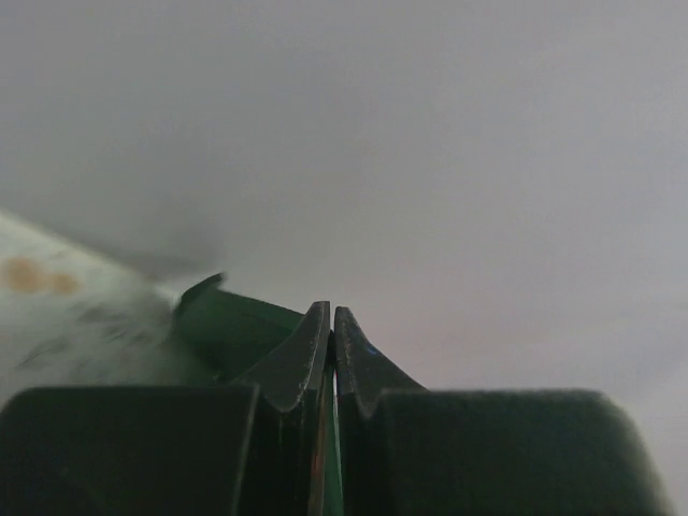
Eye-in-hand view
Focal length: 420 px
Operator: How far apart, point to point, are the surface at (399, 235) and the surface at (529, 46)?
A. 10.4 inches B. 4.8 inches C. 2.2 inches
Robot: A.
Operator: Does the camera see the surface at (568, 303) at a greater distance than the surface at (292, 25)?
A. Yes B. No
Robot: A.
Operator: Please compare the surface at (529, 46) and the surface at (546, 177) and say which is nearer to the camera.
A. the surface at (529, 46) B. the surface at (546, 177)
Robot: A.
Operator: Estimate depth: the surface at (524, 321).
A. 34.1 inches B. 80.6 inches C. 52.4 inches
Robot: A.
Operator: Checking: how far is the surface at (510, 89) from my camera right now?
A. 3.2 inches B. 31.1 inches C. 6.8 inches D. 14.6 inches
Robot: D.
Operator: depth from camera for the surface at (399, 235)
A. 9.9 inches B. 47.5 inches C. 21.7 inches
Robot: C.
